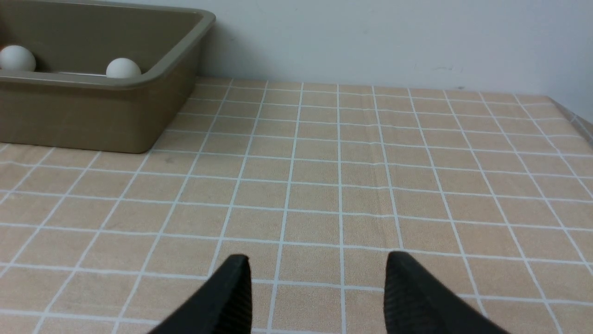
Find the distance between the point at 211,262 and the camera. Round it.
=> 31 cm from the camera.
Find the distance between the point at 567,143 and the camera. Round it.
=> 48 cm from the camera.
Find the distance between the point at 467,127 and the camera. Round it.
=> 50 cm from the camera.
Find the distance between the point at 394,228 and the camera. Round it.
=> 35 cm from the camera.
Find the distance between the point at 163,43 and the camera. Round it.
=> 53 cm from the camera.
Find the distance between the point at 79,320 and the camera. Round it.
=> 27 cm from the camera.
